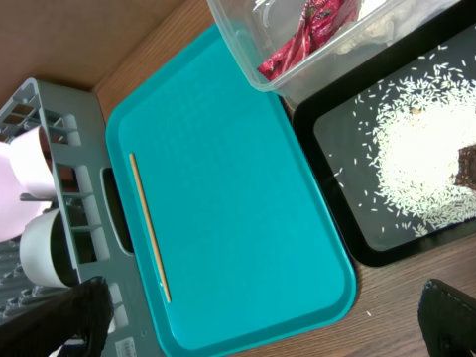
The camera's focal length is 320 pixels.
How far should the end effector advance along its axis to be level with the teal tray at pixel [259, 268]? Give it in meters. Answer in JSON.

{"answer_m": 0.246}

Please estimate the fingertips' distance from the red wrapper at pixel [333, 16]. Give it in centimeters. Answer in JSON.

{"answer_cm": 30.3}

